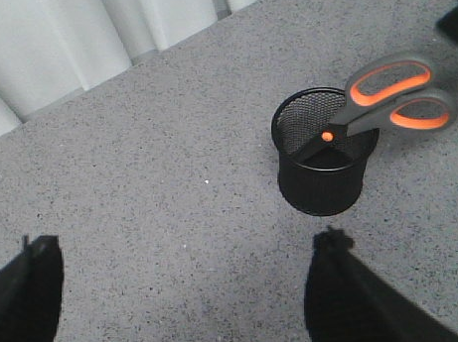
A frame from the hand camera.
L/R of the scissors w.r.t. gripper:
right
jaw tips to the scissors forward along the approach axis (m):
0.294
